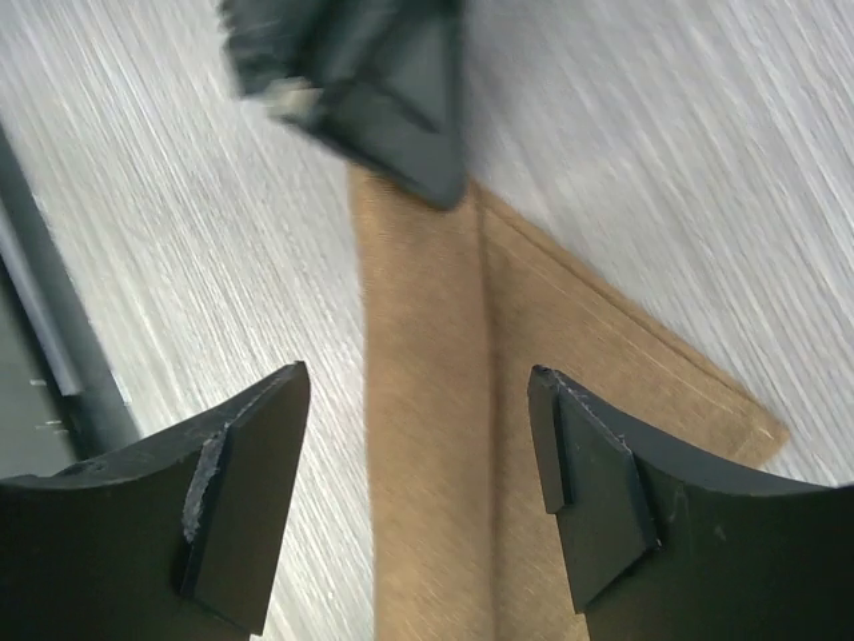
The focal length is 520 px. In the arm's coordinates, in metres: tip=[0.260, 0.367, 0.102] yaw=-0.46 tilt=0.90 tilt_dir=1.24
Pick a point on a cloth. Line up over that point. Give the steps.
Cloth: pixel (475, 301)
Going straight down, the gripper lands at: (446, 367)
Error right in the picture: about 0.010 m
Error up in the picture: about 0.027 m
Picture right, in the arm's axes = (cos(yaw), sin(yaw)) = (cos(-0.46), sin(-0.46)) = (0.896, -0.444)
Picture up, in the arm's axes = (-sin(yaw), cos(yaw)) = (0.444, 0.896)
Move = error right * picture right + error up * picture up = 0.010 * (0.896, -0.444) + 0.027 * (0.444, 0.896) = (0.021, 0.020) m
Goal = tip + move = (0.260, 0.367) + (0.021, 0.020) = (0.281, 0.387) m
Distance to move = sqrt(0.021^2 + 0.020^2) = 0.029 m
Lined up to begin with (within 0.02 m)? 0.029 >= 0.02, so no
